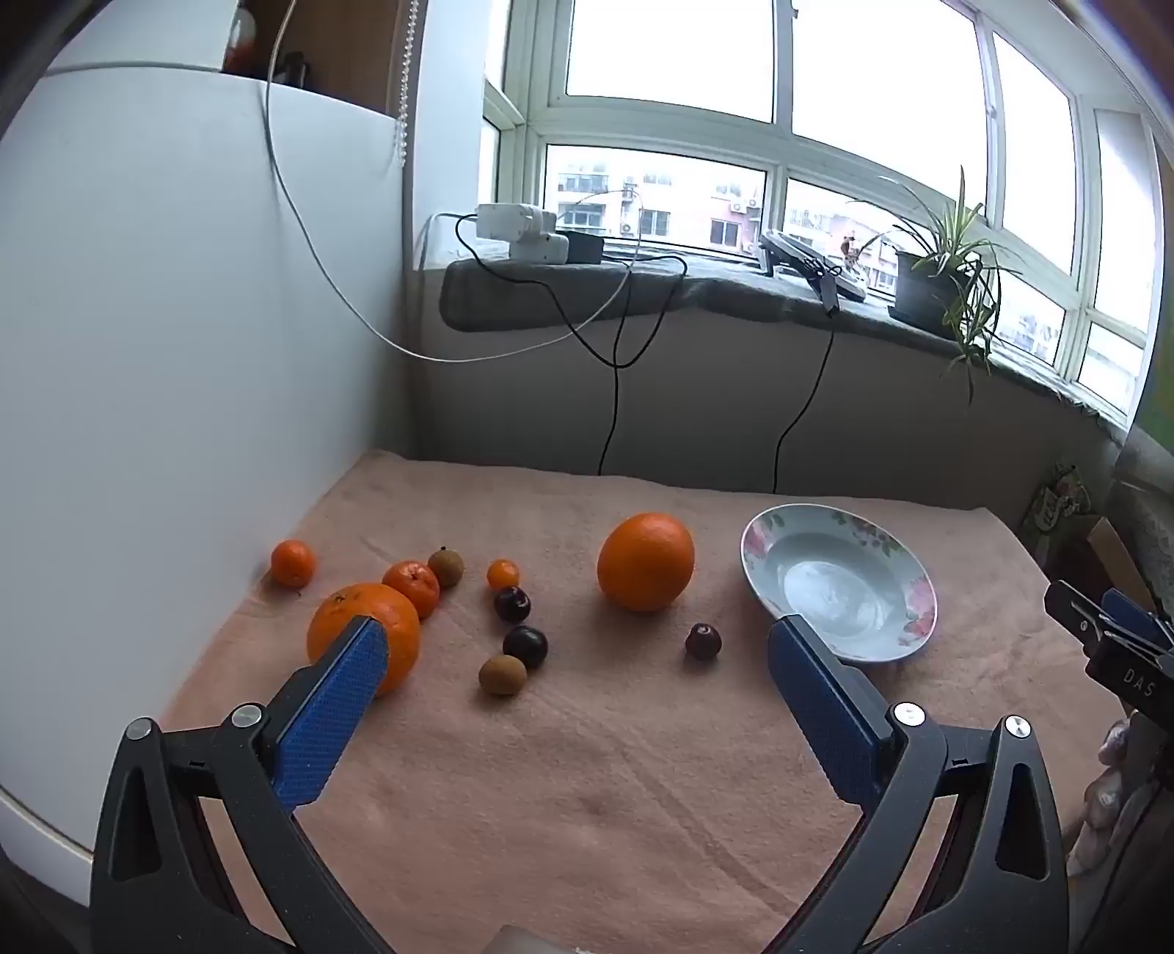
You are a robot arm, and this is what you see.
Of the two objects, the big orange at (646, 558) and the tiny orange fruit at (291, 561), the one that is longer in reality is the big orange.
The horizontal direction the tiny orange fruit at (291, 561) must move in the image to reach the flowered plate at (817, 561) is right.
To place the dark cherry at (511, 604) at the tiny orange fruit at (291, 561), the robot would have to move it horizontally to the left in the image.
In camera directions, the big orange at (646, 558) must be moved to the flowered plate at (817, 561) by 6.5 in right, 0.8 in down and 2.6 in forward.
